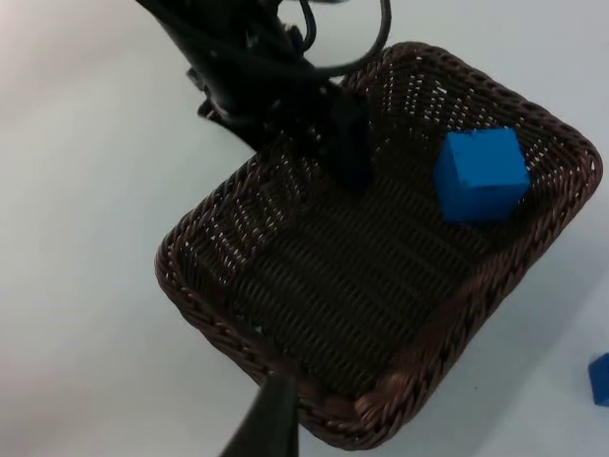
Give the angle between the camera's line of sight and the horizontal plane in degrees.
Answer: 58
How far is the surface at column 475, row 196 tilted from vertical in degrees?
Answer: 0
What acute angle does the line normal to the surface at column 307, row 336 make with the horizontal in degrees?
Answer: 88
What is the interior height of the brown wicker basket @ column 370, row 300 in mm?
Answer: 58
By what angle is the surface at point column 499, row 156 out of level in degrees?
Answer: 2
